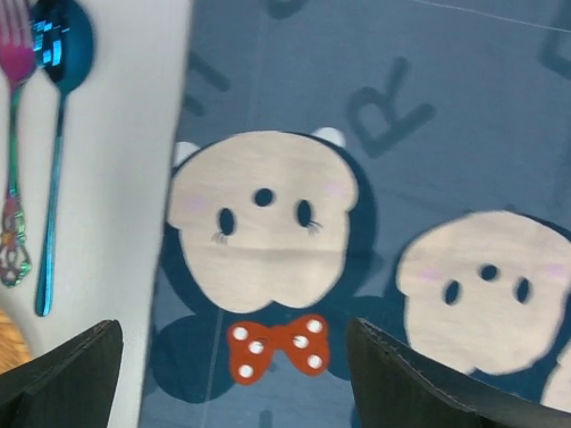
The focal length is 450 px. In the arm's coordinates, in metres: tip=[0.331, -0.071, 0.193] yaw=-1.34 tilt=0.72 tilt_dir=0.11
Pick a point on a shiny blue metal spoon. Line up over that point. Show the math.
Shiny blue metal spoon: at (63, 27)
Where the gripper would land: (210, 262)
Gap right in the image ≈ -0.091 m
Gap up in the image ≈ 0.153 m
Image right, in the arm's axes = (cos(yaw), sin(yaw)) = (cos(-1.34), sin(-1.34)) = (0.229, -0.973)
Image up, in the arm's axes = (-sin(yaw), cos(yaw)) = (0.973, 0.229)
Move = gap right × image right + gap up × image up = -0.091 × (0.229, -0.973) + 0.153 × (0.973, 0.229) = (0.128, 0.124) m
Goal = tip + move = (0.331, -0.071) + (0.128, 0.124) = (0.459, 0.053) m
Distance to move = √(0.128² + 0.124²) = 0.178 m
Already lined up (within 0.02 m)? 0.178 ≥ 0.02, so no
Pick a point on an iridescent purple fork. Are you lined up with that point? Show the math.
Iridescent purple fork: at (13, 27)
Where the gripper would land: (210, 262)
Gap right in the image ≈ -0.124 m
Gap up in the image ≈ 0.153 m
Image right, in the arm's axes = (cos(yaw), sin(yaw)) = (cos(-1.34), sin(-1.34)) = (0.229, -0.973)
Image up, in the arm's axes = (-sin(yaw), cos(yaw)) = (0.973, 0.229)
Move = gap right × image right + gap up × image up = -0.124 × (0.229, -0.973) + 0.153 × (0.973, 0.229) = (0.120, 0.156) m
Goal = tip + move = (0.331, -0.071) + (0.120, 0.156) = (0.451, 0.085) m
Distance to move = √(0.120² + 0.156²) = 0.197 m
Lined up (within 0.02 m)? 0.197 ≥ 0.02, so no
